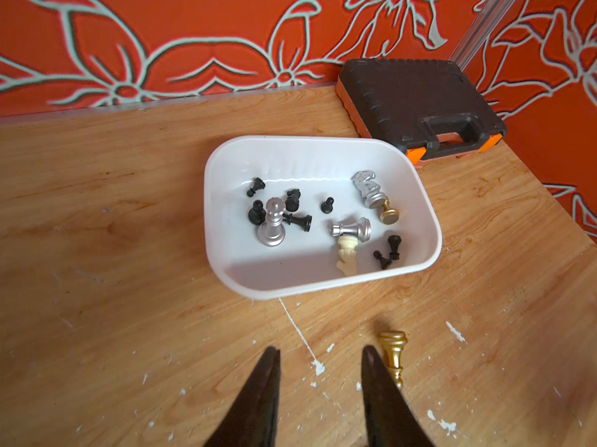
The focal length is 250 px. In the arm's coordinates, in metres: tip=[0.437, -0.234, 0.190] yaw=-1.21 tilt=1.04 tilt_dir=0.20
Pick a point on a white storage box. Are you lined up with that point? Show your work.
White storage box: pixel (325, 282)
Spot straight below the gripper: (272, 372)
Error right in the image ≈ 0.034 m
Error up in the image ≈ 0.061 m
Image right, in the arm's axes = (cos(yaw), sin(yaw)) = (cos(-1.21), sin(-1.21)) = (0.353, -0.936)
Image up, in the arm's axes = (-sin(yaw), cos(yaw)) = (0.936, 0.353)
Move = error right × image right + error up × image up = 0.034 × (0.353, -0.936) + 0.061 × (0.936, 0.353) = (0.069, -0.010) m
Target = tip + move = (0.437, -0.234) + (0.069, -0.010) = (0.506, -0.244) m
Distance to move = √(0.069² + (-0.010)²) = 0.070 m
Lined up (within 0.02 m)? 0.070 ≥ 0.02, so no
